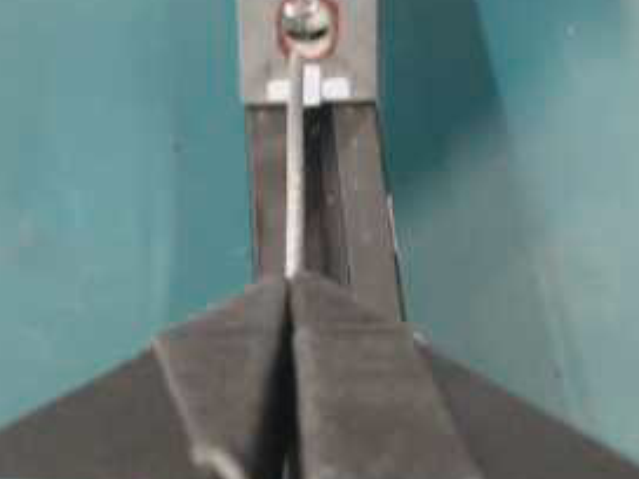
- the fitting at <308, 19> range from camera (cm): 22
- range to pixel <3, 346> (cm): 25
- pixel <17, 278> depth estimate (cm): 25
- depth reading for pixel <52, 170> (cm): 27
